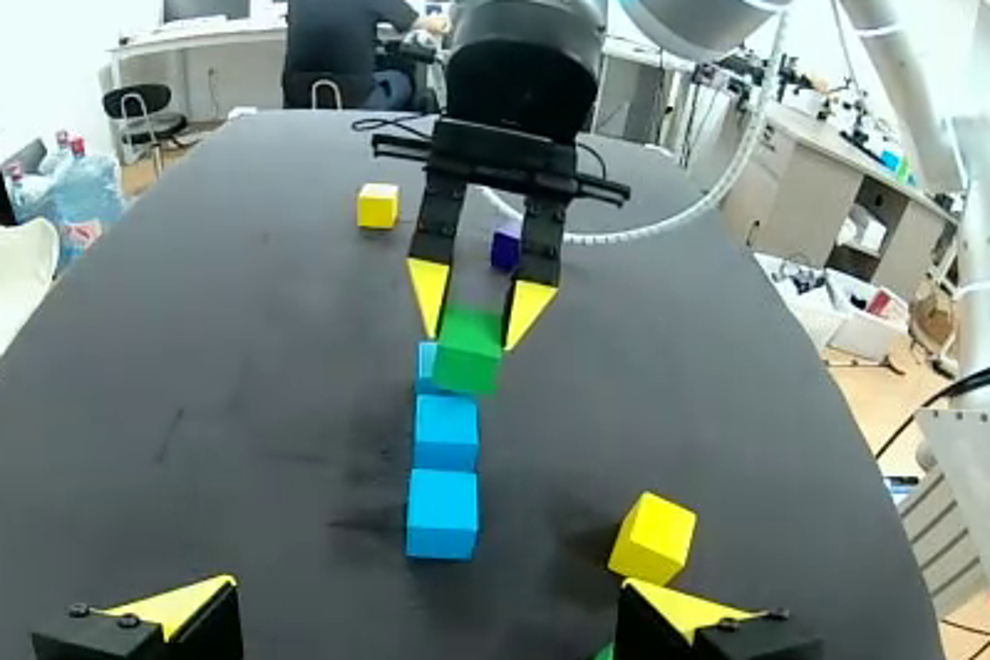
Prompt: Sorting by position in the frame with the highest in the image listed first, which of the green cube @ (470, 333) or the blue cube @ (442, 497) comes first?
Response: the green cube

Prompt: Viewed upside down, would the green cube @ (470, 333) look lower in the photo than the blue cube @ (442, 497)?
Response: yes

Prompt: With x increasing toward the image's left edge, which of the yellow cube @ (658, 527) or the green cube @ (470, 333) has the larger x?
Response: the green cube

